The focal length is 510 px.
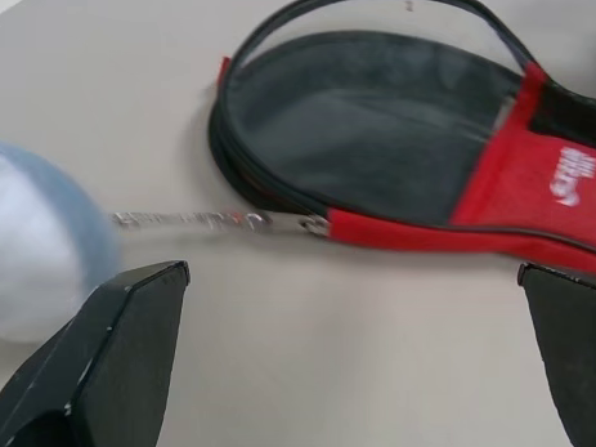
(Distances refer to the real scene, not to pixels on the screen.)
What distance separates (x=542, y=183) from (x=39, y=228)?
0.216 meters

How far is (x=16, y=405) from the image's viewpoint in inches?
2.34

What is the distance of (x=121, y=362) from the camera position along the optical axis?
2.71 inches

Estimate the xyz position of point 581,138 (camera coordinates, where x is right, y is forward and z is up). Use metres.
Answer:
(0.151, 0.266, 0.046)

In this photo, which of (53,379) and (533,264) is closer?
(53,379)

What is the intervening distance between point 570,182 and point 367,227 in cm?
10.7

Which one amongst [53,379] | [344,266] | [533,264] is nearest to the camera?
[53,379]

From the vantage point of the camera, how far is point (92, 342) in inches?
2.61

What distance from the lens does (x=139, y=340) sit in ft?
0.247

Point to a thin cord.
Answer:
(224, 222)

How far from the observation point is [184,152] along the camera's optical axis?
270mm

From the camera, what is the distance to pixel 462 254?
0.226 m

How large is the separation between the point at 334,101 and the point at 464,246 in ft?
0.346

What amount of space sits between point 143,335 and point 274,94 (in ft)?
0.693

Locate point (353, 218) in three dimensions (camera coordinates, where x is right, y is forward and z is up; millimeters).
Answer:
(24, 219, 2)

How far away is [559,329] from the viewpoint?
8.7 centimetres

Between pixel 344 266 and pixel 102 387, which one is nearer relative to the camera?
pixel 102 387

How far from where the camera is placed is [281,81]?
0.904 ft
